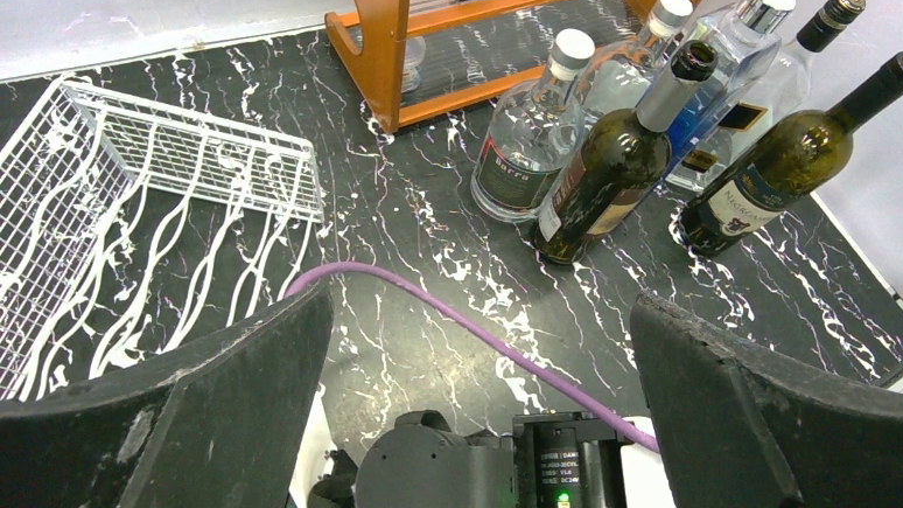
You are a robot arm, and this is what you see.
### When the gripper slides sideways to push the wine bottle at column 609, row 175, which side of the gripper leads, left or right, from the camera's view?
right

### If only the left half of the picture were blacked out, would the wine bottle at column 609, row 175 be mostly blacked out too?
no

